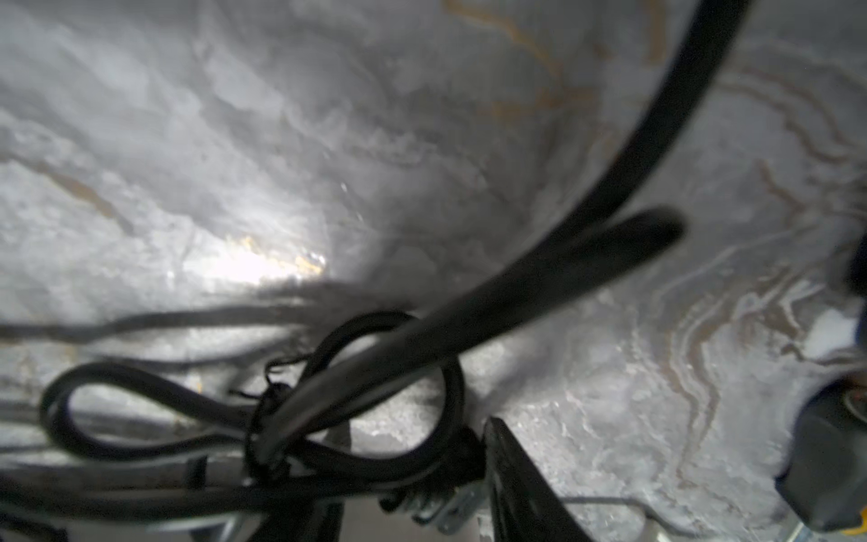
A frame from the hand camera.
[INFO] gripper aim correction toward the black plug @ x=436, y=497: 0 centimeters right, 1 centimeter down.
